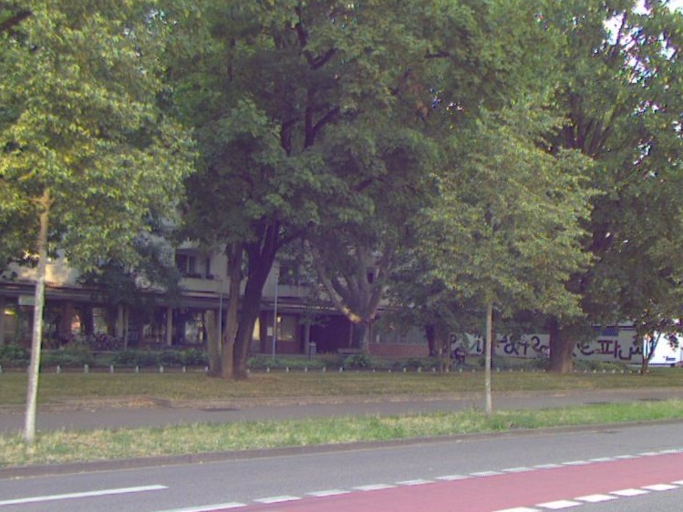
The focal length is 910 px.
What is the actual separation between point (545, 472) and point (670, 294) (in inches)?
865

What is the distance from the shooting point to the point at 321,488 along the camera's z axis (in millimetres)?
9584

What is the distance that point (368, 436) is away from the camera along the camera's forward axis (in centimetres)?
1453

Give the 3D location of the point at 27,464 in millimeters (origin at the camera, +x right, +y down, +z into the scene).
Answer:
(-3761, 2390, 10481)

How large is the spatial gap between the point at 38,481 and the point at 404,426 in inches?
278

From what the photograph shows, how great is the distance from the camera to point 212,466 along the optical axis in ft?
37.1

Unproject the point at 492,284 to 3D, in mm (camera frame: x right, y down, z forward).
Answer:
(3070, 586, 18737)

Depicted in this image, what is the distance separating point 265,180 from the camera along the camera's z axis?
1776 centimetres

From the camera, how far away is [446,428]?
15934 millimetres

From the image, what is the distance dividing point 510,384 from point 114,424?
15.5 m

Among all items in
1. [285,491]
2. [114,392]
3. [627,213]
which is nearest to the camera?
[285,491]

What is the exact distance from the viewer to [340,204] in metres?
18.3

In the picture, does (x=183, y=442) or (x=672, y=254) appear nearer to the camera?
(x=183, y=442)

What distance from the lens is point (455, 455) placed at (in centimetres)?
1296

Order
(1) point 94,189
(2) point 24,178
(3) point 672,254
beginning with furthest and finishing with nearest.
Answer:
1. (3) point 672,254
2. (2) point 24,178
3. (1) point 94,189

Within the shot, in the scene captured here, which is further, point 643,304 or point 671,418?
point 643,304

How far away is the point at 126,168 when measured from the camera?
11732 millimetres

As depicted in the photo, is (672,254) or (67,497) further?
(672,254)

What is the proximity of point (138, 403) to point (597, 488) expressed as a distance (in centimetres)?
1120

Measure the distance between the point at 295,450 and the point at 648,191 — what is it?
18826mm

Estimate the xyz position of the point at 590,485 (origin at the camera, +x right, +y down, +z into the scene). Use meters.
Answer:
(2.80, 2.50, 10.19)

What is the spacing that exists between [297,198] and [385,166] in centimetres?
184

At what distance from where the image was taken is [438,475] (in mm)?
10755
